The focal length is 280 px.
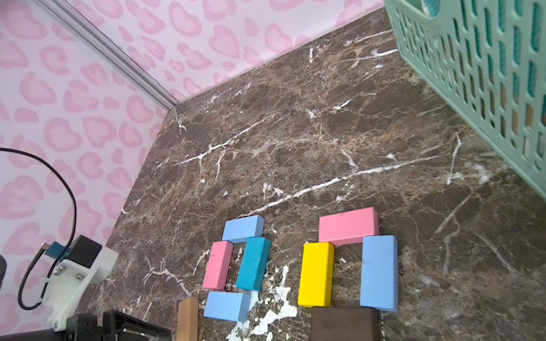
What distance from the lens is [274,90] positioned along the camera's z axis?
20.66 inches

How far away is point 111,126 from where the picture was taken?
28.99 inches

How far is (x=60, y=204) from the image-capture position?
631 mm

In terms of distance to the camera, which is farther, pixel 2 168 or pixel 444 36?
pixel 2 168

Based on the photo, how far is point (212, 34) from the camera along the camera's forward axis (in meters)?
0.635

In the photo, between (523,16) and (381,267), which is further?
(381,267)

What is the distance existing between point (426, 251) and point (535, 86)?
137 mm

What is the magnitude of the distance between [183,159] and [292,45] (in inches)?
12.59

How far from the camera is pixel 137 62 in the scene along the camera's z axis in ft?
2.517

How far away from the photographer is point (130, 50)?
0.742m

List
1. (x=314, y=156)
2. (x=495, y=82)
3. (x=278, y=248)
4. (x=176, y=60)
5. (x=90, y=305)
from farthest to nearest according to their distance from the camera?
(x=176, y=60)
(x=90, y=305)
(x=314, y=156)
(x=278, y=248)
(x=495, y=82)

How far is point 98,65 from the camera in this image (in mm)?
735

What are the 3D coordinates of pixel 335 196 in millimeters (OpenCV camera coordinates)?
(74, 30, 323)

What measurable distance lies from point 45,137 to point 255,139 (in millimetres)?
491

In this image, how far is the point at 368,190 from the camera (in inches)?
11.84

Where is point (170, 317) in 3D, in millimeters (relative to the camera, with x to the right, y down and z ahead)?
(-148, 200, 389)

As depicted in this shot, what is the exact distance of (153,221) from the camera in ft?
1.835

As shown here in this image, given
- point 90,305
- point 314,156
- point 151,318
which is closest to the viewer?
point 314,156

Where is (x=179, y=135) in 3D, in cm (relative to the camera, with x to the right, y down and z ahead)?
(-22.4, -7.7, 68.7)

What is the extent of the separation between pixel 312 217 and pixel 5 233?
0.624 metres

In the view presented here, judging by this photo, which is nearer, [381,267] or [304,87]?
[381,267]

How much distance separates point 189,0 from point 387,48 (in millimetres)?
405

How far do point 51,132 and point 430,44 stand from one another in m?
0.739
